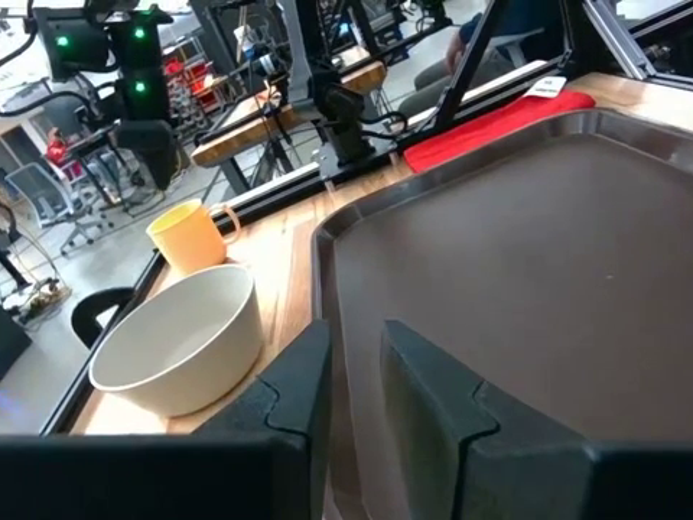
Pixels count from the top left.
Relative to the camera, point (23, 319) is deeper than point (663, 267) by 315.3 cm.
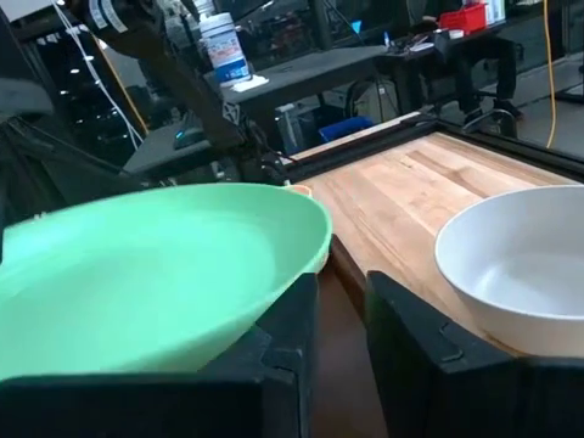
Relative to the camera, point (22, 55) is deeper than point (461, 127) by 192.7 cm.
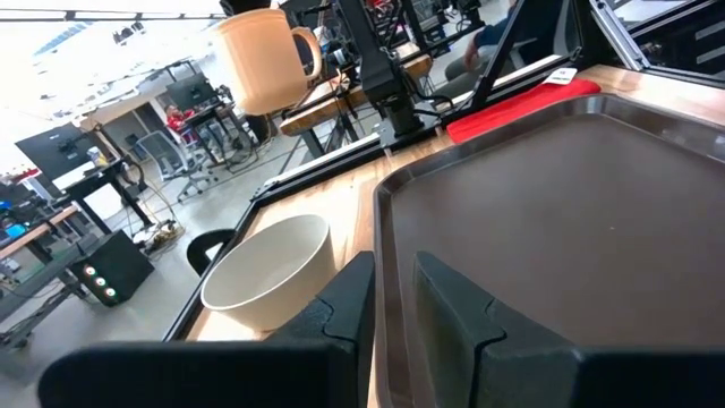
Relative to the camera, point (64, 219) is deeper than point (494, 135) by 261.5 cm.
